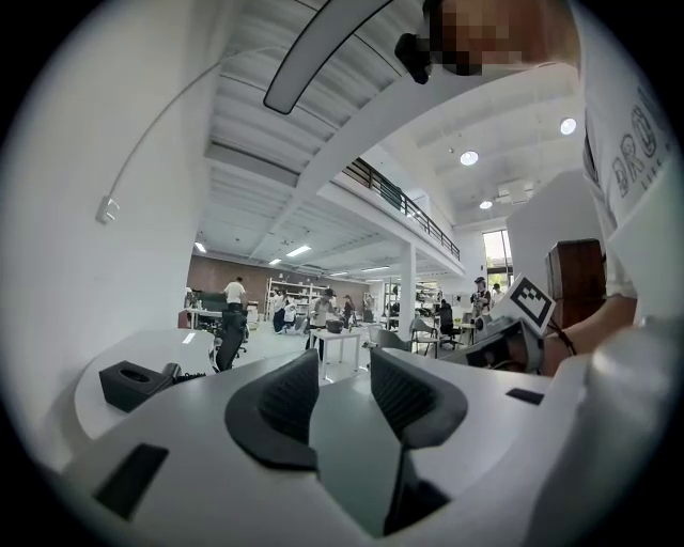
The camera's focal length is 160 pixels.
Input: whats closer to the camera the spot at (x=196, y=299) or the spot at (x=216, y=280)
Output: the spot at (x=196, y=299)
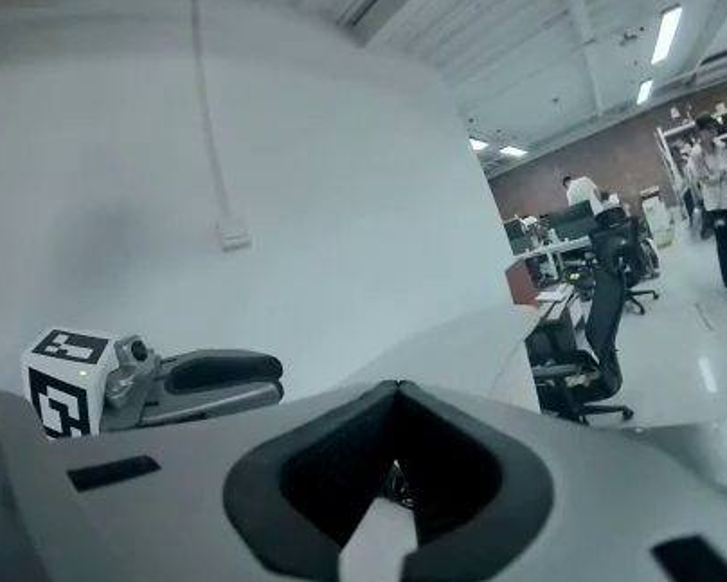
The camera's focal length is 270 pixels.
Input: whats closer to the camera the spot at (x=549, y=157) or the spot at (x=515, y=45)
Output: the spot at (x=515, y=45)
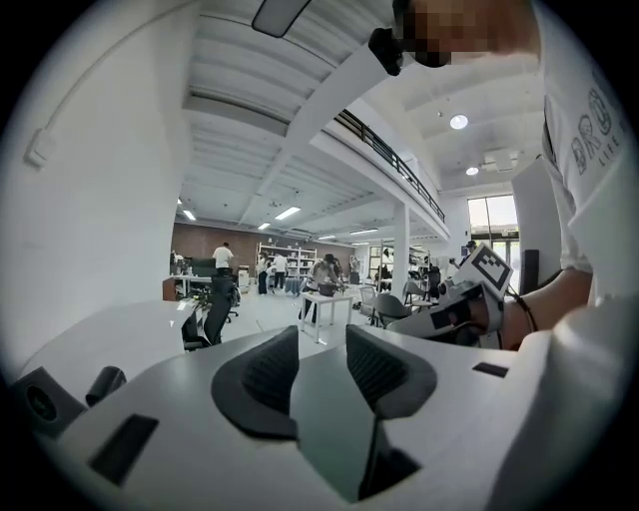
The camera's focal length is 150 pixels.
Input: whats closer to the camera the spot at (x=287, y=299) or the spot at (x=368, y=208)
Output: the spot at (x=368, y=208)
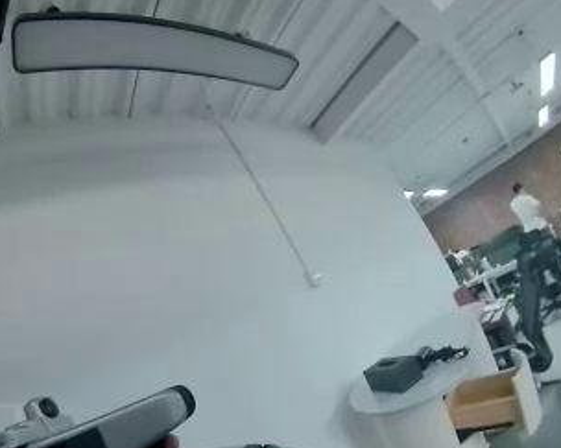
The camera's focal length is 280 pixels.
Input: whats closer to the camera the spot at (x=475, y=207) or the spot at (x=163, y=122)
Output: the spot at (x=163, y=122)
